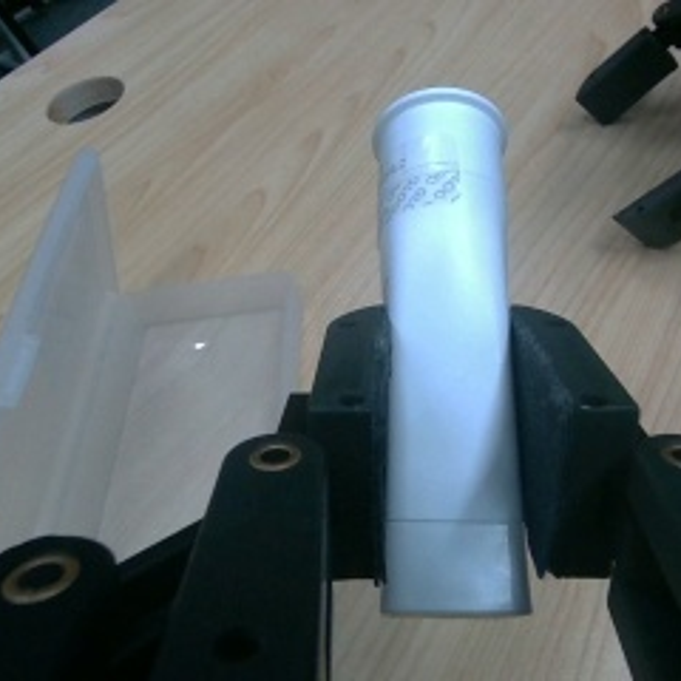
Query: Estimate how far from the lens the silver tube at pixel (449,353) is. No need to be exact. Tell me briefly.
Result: About 10 cm from the camera.
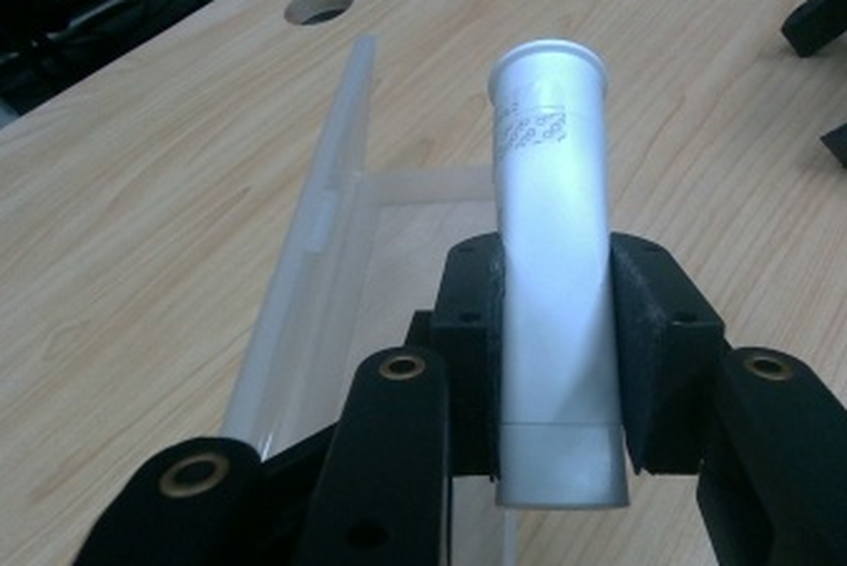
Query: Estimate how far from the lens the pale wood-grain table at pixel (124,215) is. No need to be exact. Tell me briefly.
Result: About 28 cm from the camera.
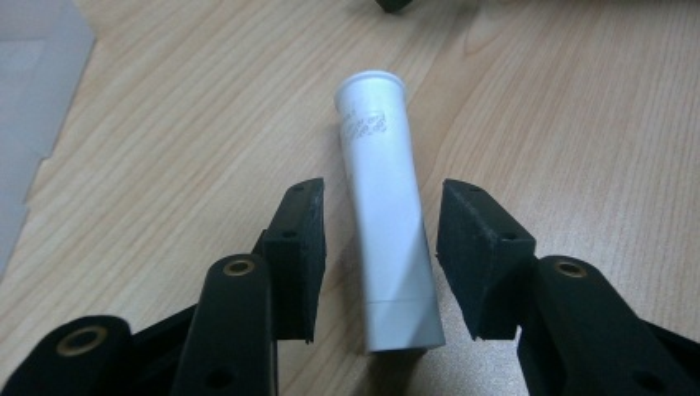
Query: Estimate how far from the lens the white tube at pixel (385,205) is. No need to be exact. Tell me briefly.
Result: About 9 cm from the camera.
